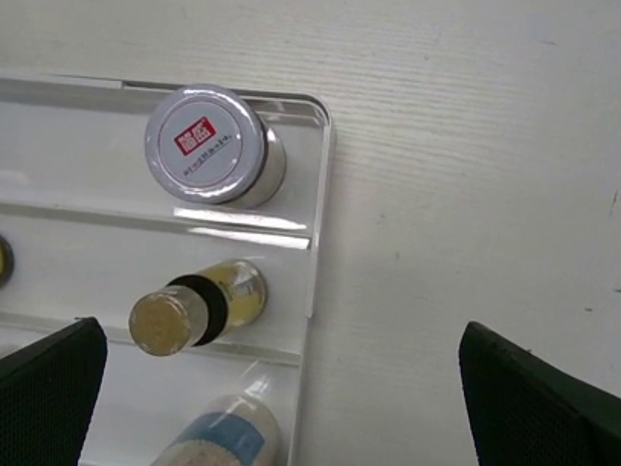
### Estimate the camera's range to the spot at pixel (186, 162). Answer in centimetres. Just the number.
31.0

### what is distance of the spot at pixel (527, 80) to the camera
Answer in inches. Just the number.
15.3

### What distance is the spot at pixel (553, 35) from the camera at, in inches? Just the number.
15.3

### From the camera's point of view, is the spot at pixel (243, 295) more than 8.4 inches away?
yes

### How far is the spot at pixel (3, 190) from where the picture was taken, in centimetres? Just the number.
42.2

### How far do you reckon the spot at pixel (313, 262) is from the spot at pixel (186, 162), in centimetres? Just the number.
10.0

